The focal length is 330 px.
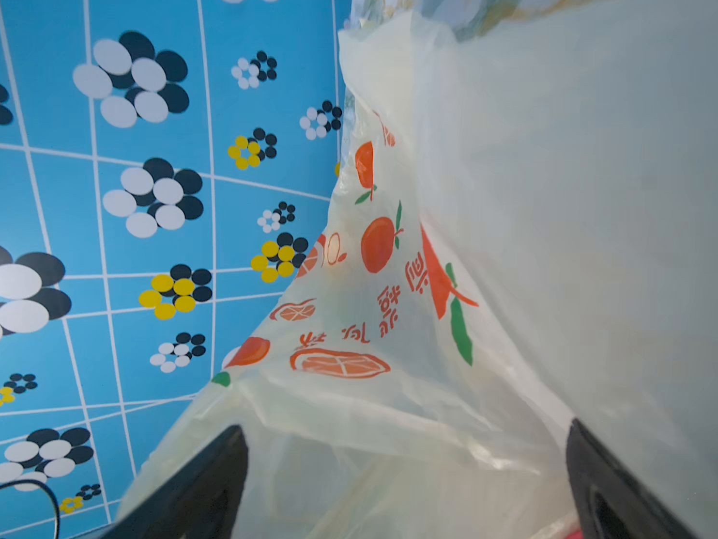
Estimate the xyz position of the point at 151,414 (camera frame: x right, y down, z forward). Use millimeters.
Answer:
(-355, 235, 638)

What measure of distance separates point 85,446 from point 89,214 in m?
0.37

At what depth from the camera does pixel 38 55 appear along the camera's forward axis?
1.370 feet

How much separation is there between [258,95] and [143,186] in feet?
0.66

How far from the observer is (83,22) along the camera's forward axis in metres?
0.42

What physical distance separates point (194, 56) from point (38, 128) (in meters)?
0.20

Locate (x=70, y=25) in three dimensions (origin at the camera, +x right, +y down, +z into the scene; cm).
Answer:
(-32.7, -26.4, 41.6)

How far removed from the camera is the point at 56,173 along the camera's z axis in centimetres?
46.3

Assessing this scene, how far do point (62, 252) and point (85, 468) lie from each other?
365 mm

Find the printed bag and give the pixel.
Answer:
[416, 275]

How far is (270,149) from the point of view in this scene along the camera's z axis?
21.19 inches

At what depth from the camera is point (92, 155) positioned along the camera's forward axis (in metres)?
0.47

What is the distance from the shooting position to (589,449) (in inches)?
3.00

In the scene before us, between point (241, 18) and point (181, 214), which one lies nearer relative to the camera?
point (241, 18)

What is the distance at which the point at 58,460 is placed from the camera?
610mm

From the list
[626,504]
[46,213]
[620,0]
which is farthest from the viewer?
[46,213]

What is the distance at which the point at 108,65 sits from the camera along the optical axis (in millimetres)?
439

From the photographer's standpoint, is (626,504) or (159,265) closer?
(626,504)
